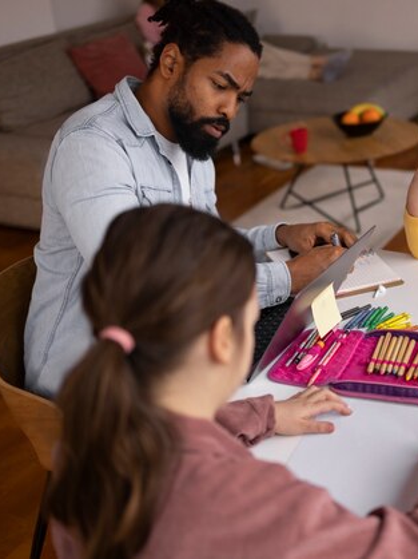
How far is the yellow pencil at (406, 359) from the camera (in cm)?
148.4
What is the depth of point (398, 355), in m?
1.495
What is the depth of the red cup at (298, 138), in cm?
373.4
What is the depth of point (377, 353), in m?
1.495
